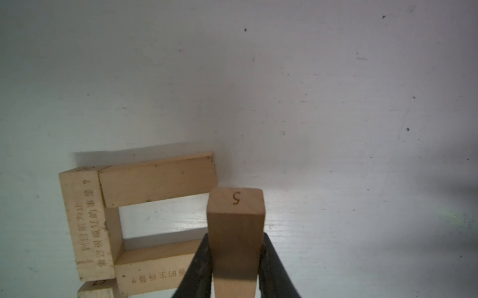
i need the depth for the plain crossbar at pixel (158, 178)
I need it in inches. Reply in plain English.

The estimated depth of the plain crossbar at pixel (158, 178) from the camera is 4.4 inches.

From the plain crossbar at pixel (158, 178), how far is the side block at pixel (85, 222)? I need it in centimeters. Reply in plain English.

The actual distance between the plain crossbar at pixel (158, 178) and the side block at pixel (85, 222) is close to 5.7 centimeters.

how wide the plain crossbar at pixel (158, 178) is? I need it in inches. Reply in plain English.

The plain crossbar at pixel (158, 178) is roughly 1.0 inches across.

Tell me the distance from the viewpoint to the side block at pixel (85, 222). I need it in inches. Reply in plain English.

The distance from the camera to the side block at pixel (85, 222) is 4.4 inches.

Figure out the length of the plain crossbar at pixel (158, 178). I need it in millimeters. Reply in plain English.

Lengthwise, the plain crossbar at pixel (158, 178) comes in at around 76 millimeters.

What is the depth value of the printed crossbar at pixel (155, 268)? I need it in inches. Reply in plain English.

The distance between the lens and the printed crossbar at pixel (155, 268) is 4.8 inches.

